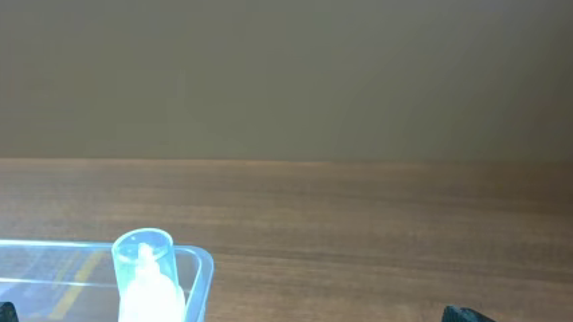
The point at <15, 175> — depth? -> 62.3 cm.
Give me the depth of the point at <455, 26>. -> 53.7 cm.
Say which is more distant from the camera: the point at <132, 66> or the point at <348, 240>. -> The point at <132, 66>.
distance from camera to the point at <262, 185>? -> 57.3 cm.
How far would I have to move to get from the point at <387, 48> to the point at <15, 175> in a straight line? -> 56.4 cm.
